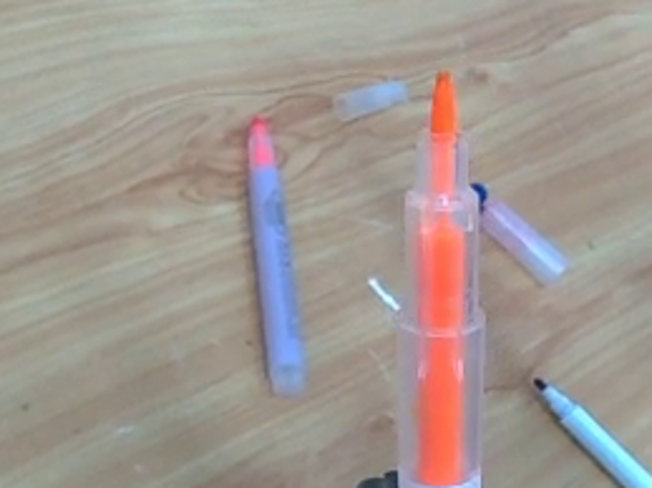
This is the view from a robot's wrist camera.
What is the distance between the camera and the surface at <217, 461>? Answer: The depth is 28.5 centimetres.
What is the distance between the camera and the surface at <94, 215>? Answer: The depth is 31.6 centimetres.
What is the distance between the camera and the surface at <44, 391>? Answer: The depth is 27.7 centimetres.
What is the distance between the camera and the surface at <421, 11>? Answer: The depth is 44.1 centimetres.
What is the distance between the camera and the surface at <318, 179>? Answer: The depth is 36.2 centimetres.
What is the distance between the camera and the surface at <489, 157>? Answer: The depth is 40.8 centimetres.
